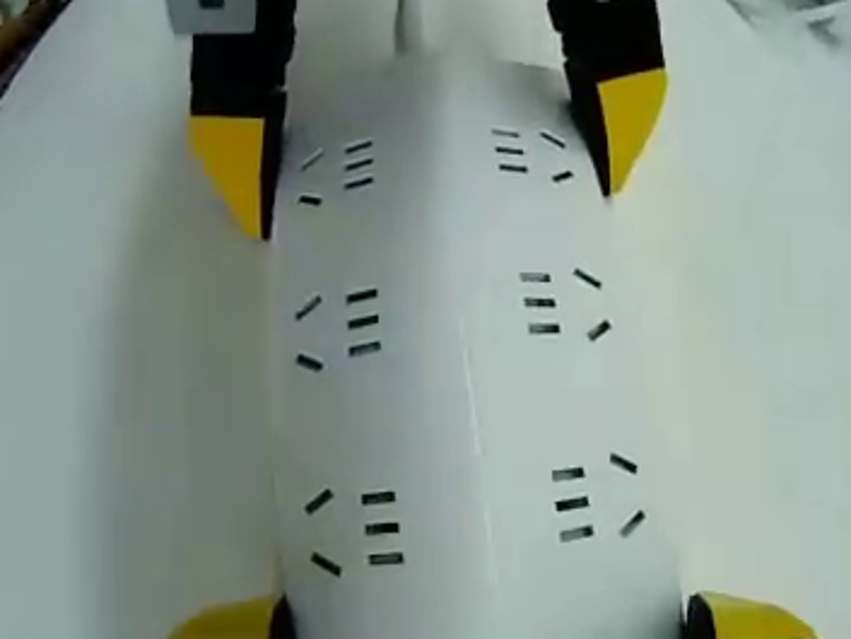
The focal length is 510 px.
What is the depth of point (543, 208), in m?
0.124
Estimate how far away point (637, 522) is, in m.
0.110
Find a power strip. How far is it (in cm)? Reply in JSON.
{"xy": [459, 461], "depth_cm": 10.4}
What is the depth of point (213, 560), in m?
0.122
